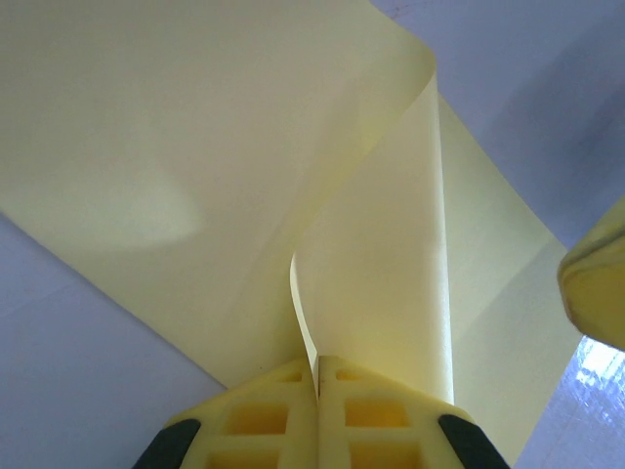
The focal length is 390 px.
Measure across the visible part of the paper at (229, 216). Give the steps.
Actual size ≈ 14.2 cm
Edge pixels: (9, 216), (532, 216)
Size in the image = 532 - 9 = 523 px
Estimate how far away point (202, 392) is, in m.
0.086
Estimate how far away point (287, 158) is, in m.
0.096
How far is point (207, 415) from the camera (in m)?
0.065
